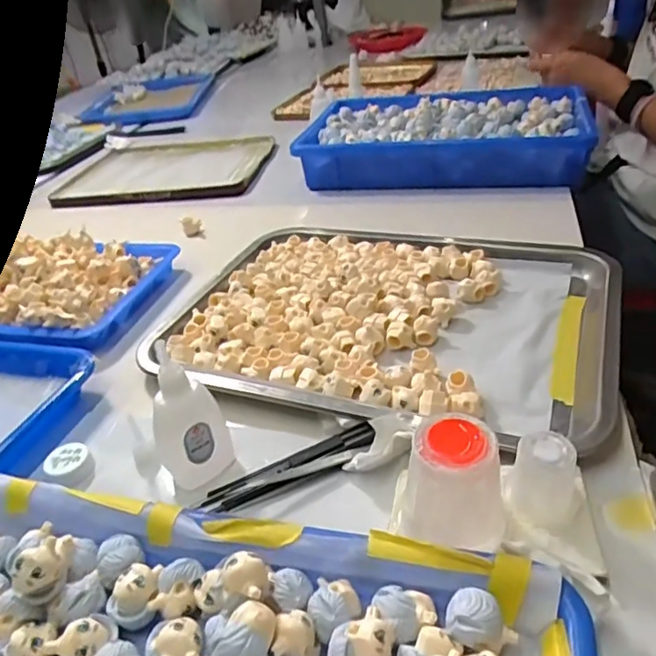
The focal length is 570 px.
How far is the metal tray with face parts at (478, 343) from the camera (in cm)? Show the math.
Edge pixels: (139, 343), (617, 383)
Real size parallel to the image plane ≈ 40.2 cm
Size in the image = √((617 − 139)² + (383 − 343)²) = 480 px
Depth = focal length × real size / size in the image = 570 × 40.2 / 480 = 47.7 cm
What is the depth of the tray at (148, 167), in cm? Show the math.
Edge pixels: (49, 201), (275, 143)
Real size parallel to the image plane ≈ 37.1 cm
Size in the image = √((275 − 49)² + (201 − 143)²) = 233 px
Depth = focal length × real size / size in the image = 570 × 37.1 / 233 = 90.8 cm
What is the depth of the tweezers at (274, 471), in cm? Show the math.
Edge pixels: (207, 510), (375, 432)
Real size parallel to the image plane ≈ 11.4 cm
Size in the image = √((375 − 207)² + (510 − 432)²) = 185 px
Depth = focal length × real size / size in the image = 570 × 11.4 / 185 = 35.1 cm
